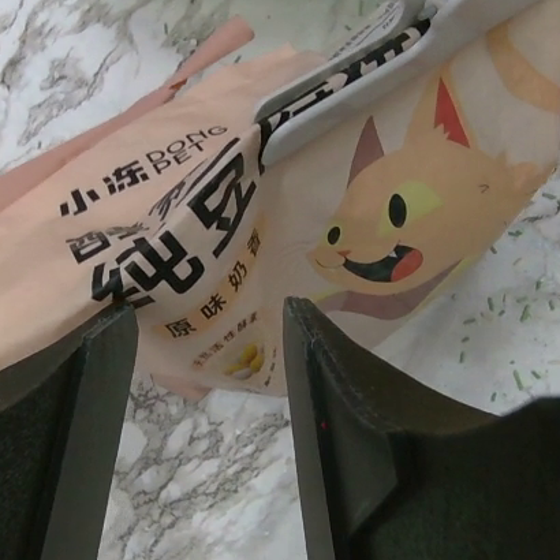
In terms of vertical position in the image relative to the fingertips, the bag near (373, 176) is further up.
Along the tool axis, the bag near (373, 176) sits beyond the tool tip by 5.6 centimetres.
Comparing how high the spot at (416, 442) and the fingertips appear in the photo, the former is lower.
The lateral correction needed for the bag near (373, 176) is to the right.
